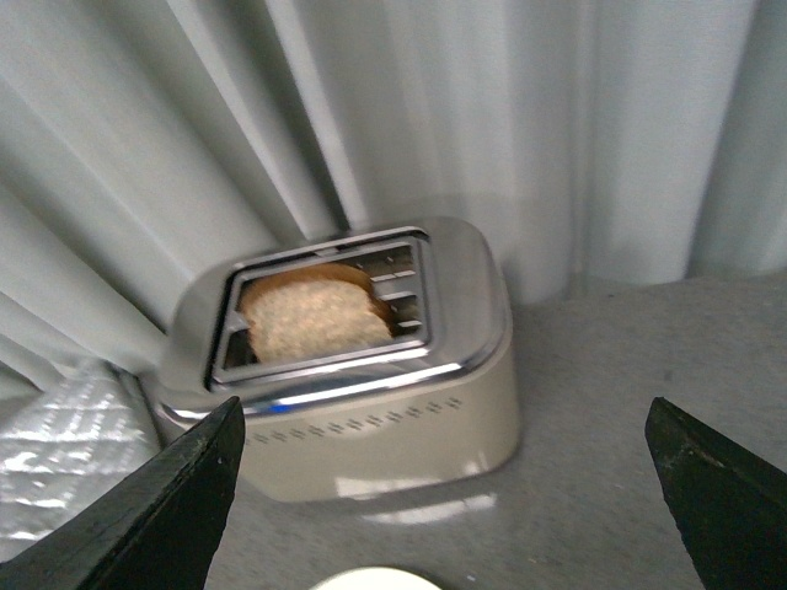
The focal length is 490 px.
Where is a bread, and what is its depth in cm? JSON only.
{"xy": [317, 310], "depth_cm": 32.7}
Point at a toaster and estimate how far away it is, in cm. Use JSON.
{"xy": [413, 411], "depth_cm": 31.7}
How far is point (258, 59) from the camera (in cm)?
37.0
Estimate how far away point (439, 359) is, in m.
0.298
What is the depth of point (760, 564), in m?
0.072
